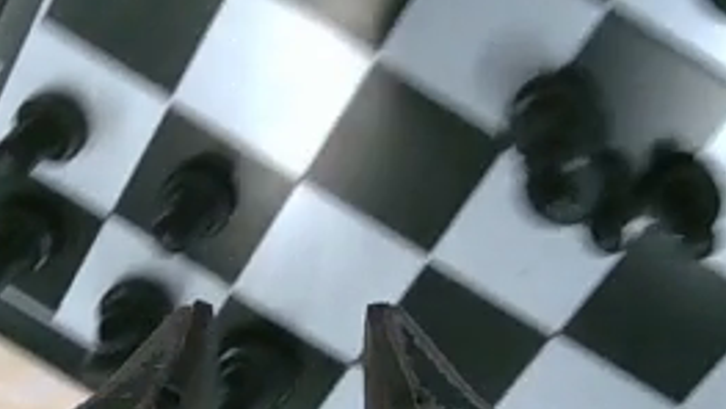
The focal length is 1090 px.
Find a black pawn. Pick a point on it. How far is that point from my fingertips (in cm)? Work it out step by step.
Where the fingertips would meet: at (290, 327), depth ≈ 14.9 cm
Black pawn: at (197, 200), depth ≈ 22.5 cm
Ahead = object depth − fingertip depth = 22.5 − 14.9 = 7.6 cm
Right of the fingertips ≈ -2.1 cm
Down from the fingertips ≈ -1.6 cm
Distance = √(ahead² + right² + down²) = √(7.6² + (-2.1)² + (-1.6)²) = 8.0 cm
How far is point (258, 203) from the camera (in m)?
0.231
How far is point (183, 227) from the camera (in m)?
0.216
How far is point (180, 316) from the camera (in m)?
0.137
